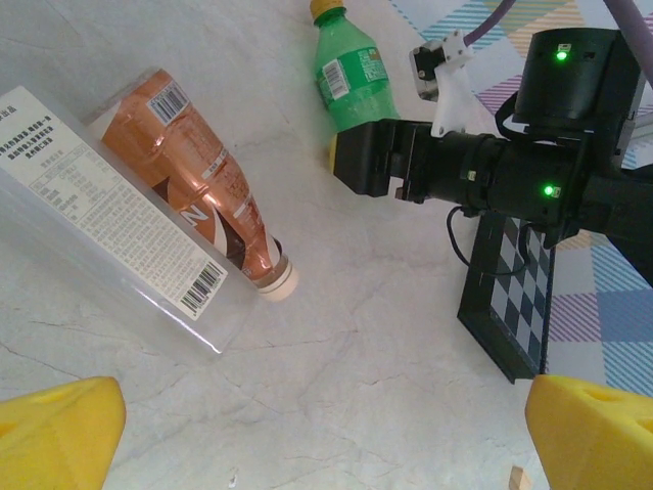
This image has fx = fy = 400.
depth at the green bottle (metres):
0.351
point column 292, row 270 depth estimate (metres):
0.290
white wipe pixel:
not visible
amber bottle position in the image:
column 195, row 179
